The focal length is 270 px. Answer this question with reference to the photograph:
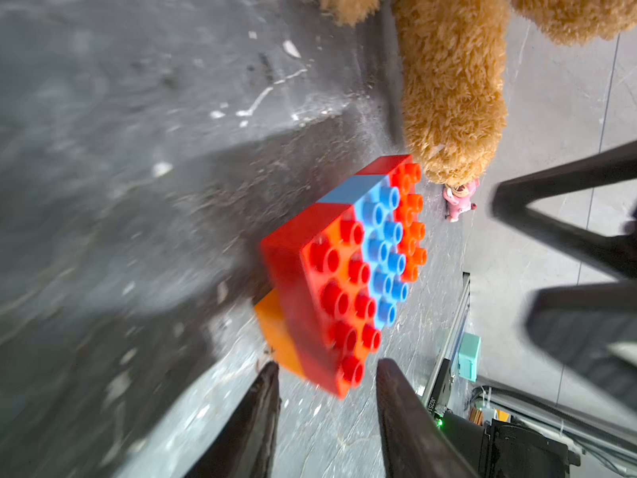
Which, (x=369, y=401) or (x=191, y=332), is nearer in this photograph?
(x=191, y=332)

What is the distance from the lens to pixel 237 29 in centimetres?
9.6

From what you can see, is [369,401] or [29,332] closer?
[29,332]

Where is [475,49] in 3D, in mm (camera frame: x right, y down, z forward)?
(93, -105, 150)

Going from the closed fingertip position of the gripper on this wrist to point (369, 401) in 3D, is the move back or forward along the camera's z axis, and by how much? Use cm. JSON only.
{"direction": "forward", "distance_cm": 11.5}

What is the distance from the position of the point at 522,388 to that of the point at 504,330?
181 millimetres

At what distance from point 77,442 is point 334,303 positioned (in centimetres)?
7.4

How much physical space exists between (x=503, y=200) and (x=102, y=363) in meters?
0.148

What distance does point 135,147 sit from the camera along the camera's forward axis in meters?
0.076

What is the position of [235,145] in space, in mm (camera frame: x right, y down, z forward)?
(-31, -33, 100)

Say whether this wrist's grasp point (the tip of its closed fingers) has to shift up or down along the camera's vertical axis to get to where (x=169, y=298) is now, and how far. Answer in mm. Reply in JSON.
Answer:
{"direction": "up", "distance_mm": 29}

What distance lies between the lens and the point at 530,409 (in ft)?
2.142

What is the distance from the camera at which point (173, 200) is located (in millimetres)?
85

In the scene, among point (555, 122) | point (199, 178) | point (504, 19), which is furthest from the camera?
point (555, 122)

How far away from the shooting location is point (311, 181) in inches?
5.32

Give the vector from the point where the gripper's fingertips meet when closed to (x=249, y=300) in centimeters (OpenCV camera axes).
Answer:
(-3.2, -2.3, 1.5)

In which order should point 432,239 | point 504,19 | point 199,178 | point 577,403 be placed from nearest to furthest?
point 199,178 → point 504,19 → point 432,239 → point 577,403

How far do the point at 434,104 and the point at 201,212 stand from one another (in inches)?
6.11

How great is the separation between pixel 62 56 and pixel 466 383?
0.759 metres

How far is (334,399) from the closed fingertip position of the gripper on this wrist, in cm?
8.7

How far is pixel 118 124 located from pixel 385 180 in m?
0.093

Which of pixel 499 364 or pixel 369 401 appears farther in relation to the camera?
pixel 499 364

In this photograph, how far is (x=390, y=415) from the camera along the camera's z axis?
0.229 ft

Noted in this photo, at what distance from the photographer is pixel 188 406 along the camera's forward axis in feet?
0.314

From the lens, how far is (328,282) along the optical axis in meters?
0.087

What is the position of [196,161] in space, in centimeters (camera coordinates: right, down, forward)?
(-4.0, -2.4, 8.9)

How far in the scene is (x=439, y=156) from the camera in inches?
6.98
